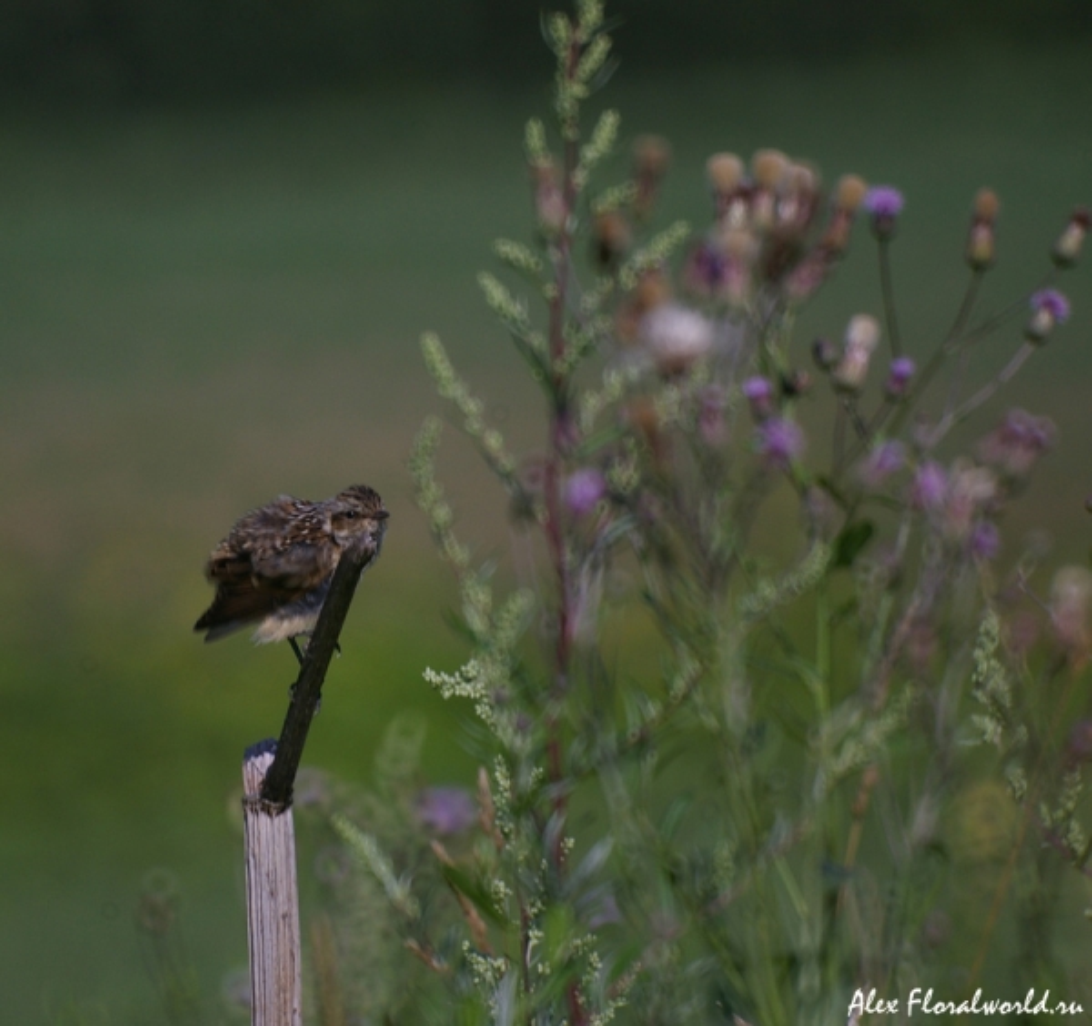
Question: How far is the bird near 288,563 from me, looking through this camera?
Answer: It's roughly 1.224 m from the lens.

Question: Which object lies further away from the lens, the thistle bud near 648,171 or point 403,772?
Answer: Point 403,772, by depth.

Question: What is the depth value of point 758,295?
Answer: About 1.031 m from the camera.

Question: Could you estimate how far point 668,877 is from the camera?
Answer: 0.999 m or so.

